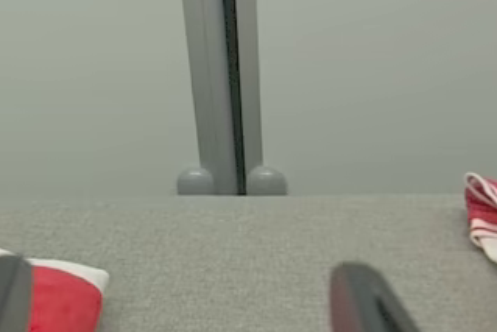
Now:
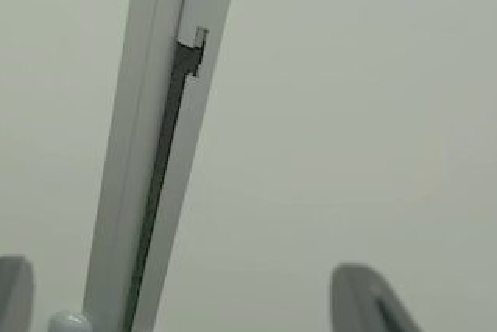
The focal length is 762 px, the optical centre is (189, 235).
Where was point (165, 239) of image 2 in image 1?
[251, 75]
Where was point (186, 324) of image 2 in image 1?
[288, 144]
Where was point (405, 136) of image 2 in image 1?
out of view
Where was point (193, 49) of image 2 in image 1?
out of view
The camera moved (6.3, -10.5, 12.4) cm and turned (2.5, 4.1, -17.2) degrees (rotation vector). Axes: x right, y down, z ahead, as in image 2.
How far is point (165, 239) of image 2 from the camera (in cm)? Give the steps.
Match in image 1: (251, 75)
Lens distortion: small
Corrected for the turn = (251, 75) rotated by (-2.5, -4.1, 17.2) degrees = (236, 127)
Parallax in y = 127 - 239 = -112 px
Pixels from centre = 127 - 235 = -108 px
Depth = (focal length · move down - pixels from centre · move ahead) / parallax = (762 · (-10.5) - (-108) · 12.4) / (-112) = (-8001 - (-1339.2)) / (-112) = -6661.8 / (-112) = 59.5 cm
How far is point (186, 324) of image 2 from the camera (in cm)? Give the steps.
Match in image 1: (288, 144)
Lens distortion: small
Corrected for the turn = (288, 144) rotated by (-2.5, -4.1, 17.2) degrees = (251, 203)
Parallax in y = 203 - 324 = -121 px
Pixels from centre = 203 - 235 = -32 px
Depth = (focal length · move down - pixels from centre · move ahead) / parallax = (762 · (-10.5) - (-32) · 12.4) / (-121) = (-8001 - (-396.8)) / (-121) = -7604.2 / (-121) = 62.8 cm
